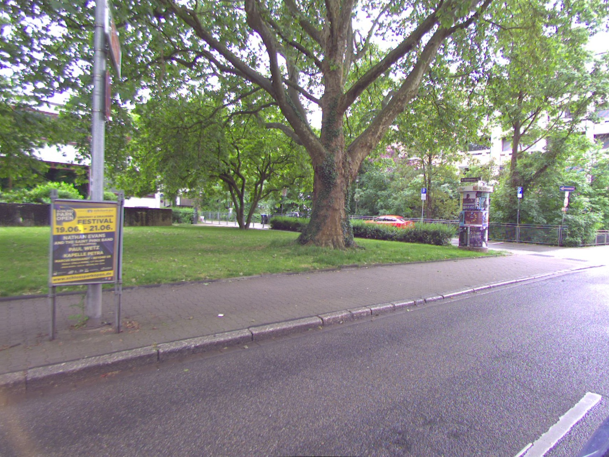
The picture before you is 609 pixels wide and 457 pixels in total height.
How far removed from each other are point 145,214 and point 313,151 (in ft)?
60.3

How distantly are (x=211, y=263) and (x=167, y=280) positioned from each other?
5.96ft

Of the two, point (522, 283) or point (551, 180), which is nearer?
point (522, 283)

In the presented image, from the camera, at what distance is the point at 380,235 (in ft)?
74.9

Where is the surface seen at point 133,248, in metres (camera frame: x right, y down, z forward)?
(-5.36, 0.60, 12.13)

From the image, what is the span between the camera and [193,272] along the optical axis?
8.00 m

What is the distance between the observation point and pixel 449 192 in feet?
107

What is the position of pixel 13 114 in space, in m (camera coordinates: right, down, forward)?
(-8.05, -3.05, 10.80)

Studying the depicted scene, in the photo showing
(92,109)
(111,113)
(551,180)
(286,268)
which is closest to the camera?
(92,109)

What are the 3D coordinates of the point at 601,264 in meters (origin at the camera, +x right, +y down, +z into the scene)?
(11.55, 1.33, 14.19)

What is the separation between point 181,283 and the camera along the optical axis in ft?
24.1

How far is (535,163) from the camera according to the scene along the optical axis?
25.0m

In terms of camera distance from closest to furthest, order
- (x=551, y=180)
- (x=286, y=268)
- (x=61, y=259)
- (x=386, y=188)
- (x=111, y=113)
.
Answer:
1. (x=61, y=259)
2. (x=111, y=113)
3. (x=286, y=268)
4. (x=551, y=180)
5. (x=386, y=188)

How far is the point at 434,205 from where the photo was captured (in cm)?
3295

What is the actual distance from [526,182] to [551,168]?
5.36ft

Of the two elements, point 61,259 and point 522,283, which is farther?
point 522,283

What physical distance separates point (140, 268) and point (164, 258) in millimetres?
1699

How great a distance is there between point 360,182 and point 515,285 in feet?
87.9

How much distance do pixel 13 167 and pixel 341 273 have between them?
11.9 meters

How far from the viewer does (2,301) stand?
569 centimetres

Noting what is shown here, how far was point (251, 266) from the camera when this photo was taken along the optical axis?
8947 millimetres

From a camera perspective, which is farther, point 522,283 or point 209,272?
point 522,283

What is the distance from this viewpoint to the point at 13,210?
21.2 m
